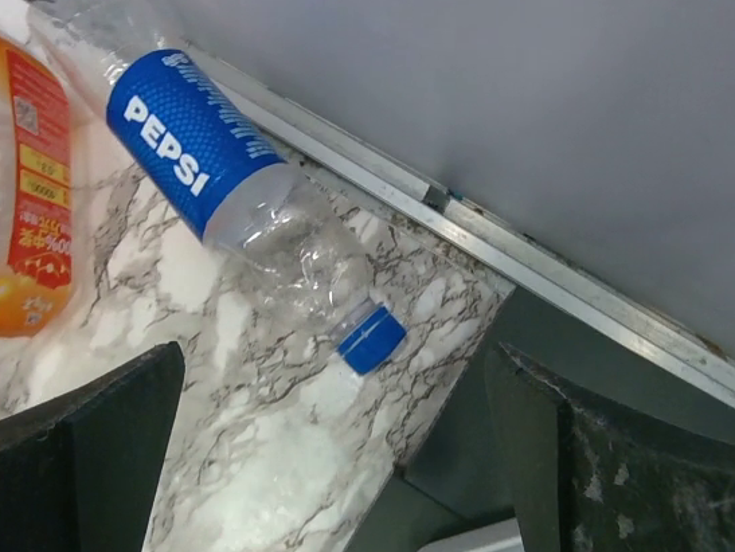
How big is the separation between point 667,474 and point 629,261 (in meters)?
0.183

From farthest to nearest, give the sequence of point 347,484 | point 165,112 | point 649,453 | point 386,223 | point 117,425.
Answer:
point 386,223 → point 347,484 → point 165,112 → point 117,425 → point 649,453

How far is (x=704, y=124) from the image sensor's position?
0.134 m

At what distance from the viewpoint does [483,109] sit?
192 mm

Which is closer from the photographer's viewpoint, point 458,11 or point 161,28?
point 458,11

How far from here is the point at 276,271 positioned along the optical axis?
0.274 metres

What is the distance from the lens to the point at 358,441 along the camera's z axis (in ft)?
0.839

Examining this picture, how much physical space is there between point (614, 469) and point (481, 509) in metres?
0.160

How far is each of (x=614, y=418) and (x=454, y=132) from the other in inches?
6.12

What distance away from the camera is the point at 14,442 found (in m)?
0.080

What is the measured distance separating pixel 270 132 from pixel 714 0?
223mm

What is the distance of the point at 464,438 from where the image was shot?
22.7 centimetres

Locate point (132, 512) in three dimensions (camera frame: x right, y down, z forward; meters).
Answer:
(-0.052, 0.053, 0.114)

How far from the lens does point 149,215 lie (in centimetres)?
28.7

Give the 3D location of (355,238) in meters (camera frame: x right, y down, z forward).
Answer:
(-0.006, -0.019, 0.274)

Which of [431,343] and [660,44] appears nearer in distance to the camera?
[660,44]

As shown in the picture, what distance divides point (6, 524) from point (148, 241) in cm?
22.8

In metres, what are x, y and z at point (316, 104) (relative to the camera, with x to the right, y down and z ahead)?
(-0.027, -0.091, 0.281)

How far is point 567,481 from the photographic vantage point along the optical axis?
0.093m

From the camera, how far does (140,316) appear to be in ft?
0.908

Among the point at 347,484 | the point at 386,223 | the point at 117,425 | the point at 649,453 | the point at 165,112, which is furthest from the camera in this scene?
the point at 386,223

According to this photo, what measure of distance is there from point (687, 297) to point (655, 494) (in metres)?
0.186

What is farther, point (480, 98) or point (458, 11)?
point (480, 98)
